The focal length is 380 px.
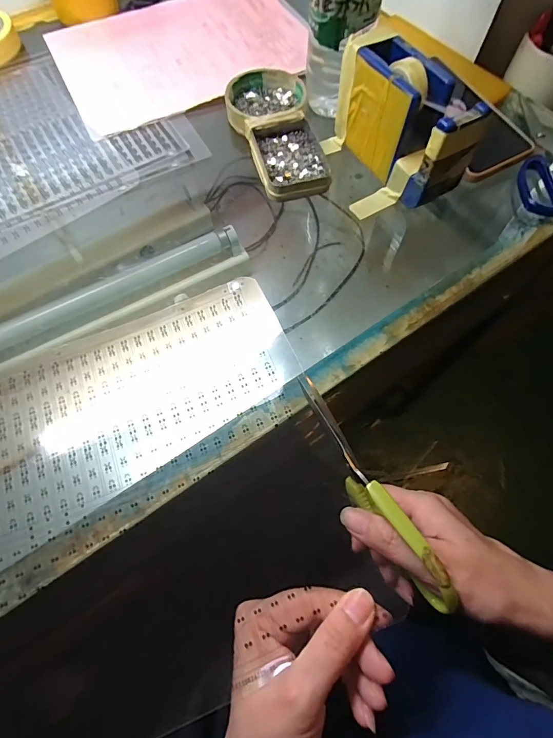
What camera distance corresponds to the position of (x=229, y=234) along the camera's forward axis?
18.72 inches

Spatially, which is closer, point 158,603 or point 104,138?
point 104,138

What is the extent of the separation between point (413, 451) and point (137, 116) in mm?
954

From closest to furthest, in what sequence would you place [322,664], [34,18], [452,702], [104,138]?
[322,664]
[452,702]
[104,138]
[34,18]

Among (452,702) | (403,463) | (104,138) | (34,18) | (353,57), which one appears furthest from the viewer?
(403,463)

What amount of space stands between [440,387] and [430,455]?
0.220 metres

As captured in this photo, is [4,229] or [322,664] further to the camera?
[4,229]

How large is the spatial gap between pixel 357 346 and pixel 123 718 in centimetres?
51.2

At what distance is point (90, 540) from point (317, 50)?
1.490ft

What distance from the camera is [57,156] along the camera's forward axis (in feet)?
1.239

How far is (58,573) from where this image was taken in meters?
0.230

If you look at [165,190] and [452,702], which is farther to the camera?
[165,190]

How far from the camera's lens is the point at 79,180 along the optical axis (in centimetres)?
36.3

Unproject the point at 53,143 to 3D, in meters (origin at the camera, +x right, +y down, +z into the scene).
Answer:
(-0.229, -0.232, 0.387)

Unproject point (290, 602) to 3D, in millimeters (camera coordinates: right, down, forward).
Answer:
(8, 135, 217)

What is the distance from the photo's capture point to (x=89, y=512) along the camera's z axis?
9.49 inches

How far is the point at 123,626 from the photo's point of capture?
1.528 ft

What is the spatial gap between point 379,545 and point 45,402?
296 millimetres

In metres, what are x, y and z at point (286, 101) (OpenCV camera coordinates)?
(0.011, -0.287, 0.404)

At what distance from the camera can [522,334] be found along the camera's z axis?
103.6 cm

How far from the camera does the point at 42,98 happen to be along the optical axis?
417 millimetres

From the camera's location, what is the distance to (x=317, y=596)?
0.218m

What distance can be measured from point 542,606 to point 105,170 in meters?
0.486
